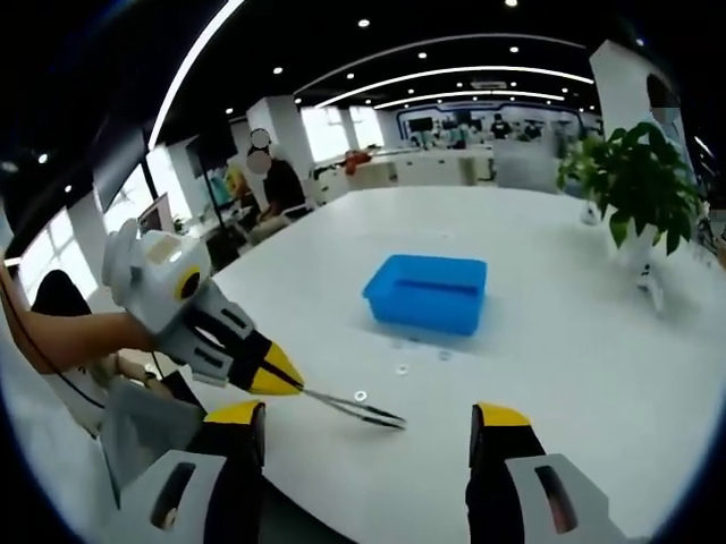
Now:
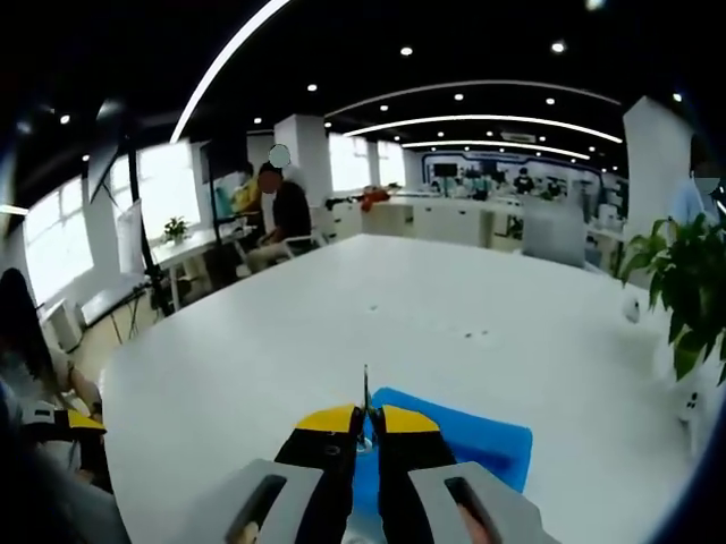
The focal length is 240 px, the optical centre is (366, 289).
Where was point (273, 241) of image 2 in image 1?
[272, 216]
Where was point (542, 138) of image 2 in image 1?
[513, 84]
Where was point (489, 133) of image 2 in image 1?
[459, 84]
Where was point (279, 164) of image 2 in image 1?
[263, 145]
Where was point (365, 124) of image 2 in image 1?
[335, 93]
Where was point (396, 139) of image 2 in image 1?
[367, 103]
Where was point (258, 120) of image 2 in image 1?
[229, 110]
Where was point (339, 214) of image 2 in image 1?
[326, 182]
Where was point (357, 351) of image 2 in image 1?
[370, 255]
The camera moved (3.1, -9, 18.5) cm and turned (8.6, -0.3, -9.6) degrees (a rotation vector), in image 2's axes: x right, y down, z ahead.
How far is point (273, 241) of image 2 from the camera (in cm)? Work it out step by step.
Match in image 1: (272, 216)
Lens distortion: too large to triangulate
Estimated depth ≈ 192.6 cm
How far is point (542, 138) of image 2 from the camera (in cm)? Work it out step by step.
Match in image 1: (513, 84)
Lens distortion: too large to triangulate
Estimated depth ≈ 334.7 cm
